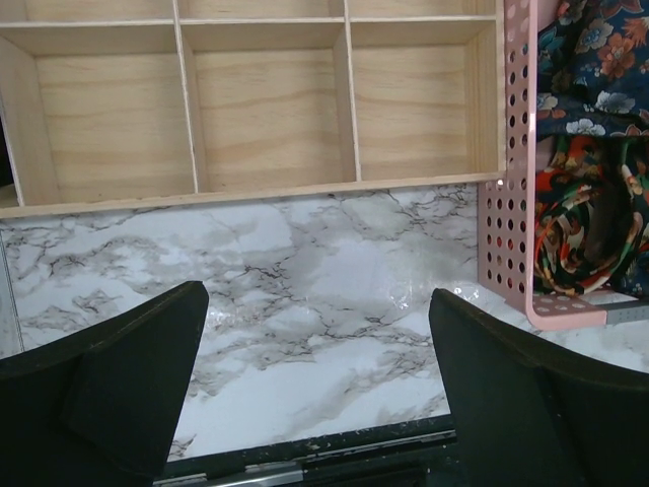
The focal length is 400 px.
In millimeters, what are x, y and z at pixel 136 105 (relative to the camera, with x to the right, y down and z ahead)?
(-142, -107, 294)

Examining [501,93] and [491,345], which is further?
[501,93]

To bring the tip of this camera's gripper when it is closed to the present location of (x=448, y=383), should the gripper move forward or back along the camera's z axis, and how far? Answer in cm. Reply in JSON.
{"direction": "back", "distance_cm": 2.7}

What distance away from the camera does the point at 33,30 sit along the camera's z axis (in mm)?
245

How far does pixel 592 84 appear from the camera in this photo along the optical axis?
27.6 cm

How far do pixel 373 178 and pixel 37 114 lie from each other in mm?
249

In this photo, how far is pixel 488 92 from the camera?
0.971 ft

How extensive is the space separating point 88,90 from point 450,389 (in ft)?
1.026

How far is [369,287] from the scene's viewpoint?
0.341m

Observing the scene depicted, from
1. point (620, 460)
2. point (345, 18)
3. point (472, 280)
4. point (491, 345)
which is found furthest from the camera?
point (472, 280)

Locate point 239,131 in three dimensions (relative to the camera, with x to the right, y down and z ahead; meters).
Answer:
(-0.068, -0.091, 0.307)

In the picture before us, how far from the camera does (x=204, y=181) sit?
0.939ft

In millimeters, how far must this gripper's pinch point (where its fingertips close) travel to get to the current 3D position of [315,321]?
194

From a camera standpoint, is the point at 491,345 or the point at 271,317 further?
the point at 271,317

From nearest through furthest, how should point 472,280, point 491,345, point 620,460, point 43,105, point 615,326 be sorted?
point 620,460, point 491,345, point 43,105, point 472,280, point 615,326

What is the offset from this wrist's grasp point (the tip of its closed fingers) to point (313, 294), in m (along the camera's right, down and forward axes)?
(-0.005, 0.020, 0.185)

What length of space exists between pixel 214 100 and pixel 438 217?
205 mm

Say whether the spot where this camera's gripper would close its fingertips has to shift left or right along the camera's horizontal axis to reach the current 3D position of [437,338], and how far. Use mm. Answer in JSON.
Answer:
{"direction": "right", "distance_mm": 44}

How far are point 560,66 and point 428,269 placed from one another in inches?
7.39

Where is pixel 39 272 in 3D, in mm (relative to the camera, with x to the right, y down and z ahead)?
(-220, 18, 300)

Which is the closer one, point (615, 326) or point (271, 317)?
point (271, 317)

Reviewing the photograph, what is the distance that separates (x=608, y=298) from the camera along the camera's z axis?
0.337 m

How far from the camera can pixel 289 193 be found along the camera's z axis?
0.896ft

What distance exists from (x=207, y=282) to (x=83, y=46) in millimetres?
188

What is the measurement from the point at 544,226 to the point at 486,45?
0.143m

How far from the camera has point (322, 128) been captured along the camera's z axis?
1.033ft

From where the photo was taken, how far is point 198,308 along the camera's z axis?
141 millimetres
